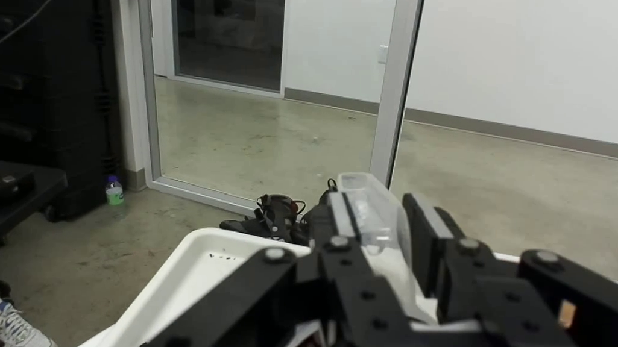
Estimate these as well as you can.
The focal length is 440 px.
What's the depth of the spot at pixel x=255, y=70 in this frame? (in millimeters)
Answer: 3344 mm.
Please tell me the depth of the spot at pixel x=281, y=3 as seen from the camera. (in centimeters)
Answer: 306.2 cm.
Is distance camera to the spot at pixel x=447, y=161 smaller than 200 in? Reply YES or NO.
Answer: YES.
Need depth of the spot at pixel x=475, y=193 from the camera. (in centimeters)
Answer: 226.1 cm.
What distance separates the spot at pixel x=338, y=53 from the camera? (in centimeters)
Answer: 285.7 cm.
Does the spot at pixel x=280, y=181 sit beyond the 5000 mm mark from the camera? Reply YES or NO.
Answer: NO.
